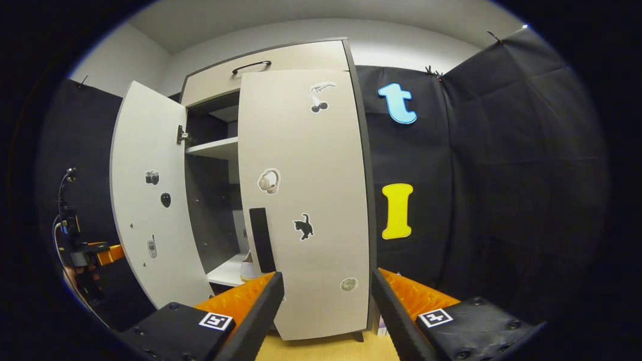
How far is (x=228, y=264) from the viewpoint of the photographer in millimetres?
572

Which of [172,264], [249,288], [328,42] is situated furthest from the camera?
[328,42]

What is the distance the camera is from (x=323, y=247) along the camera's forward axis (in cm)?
39.9

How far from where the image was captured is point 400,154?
94.8 cm

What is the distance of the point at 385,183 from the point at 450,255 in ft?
2.208

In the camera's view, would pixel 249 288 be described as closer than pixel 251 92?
Yes

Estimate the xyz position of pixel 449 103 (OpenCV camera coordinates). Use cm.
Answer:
(77.7, -53.9, 90.3)

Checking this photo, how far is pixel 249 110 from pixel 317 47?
0.964ft

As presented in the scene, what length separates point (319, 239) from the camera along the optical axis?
1.312 feet

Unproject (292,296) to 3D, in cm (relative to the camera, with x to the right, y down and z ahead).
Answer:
(-7.2, 32.5, 39.9)

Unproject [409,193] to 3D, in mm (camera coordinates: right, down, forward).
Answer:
(470, 76, 949)

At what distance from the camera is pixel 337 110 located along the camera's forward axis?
0.409 m

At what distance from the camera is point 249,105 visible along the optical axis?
0.392 m

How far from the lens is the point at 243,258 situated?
2.139 feet

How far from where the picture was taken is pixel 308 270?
399 mm

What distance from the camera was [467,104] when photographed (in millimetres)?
759

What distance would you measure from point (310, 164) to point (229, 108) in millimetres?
413

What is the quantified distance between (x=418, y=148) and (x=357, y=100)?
698 millimetres

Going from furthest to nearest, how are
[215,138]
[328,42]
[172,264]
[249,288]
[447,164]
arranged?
[447,164] > [215,138] > [328,42] > [172,264] > [249,288]

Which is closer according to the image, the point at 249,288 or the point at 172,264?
the point at 249,288

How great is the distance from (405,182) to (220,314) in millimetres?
1012

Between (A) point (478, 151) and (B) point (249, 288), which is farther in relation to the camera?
(A) point (478, 151)

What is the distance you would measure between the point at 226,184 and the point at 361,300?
26.21 inches
